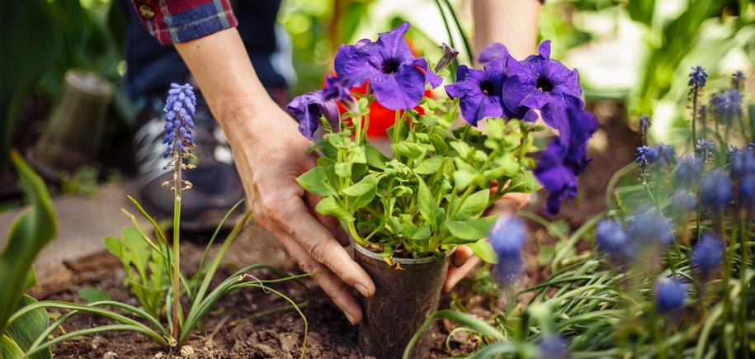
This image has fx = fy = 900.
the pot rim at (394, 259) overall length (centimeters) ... 8
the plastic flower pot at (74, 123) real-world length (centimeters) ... 15
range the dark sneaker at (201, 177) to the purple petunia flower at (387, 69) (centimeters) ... 46
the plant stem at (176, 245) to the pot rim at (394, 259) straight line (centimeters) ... 18
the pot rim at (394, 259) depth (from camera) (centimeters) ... 72
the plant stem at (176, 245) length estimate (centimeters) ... 15
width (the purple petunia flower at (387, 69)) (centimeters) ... 8
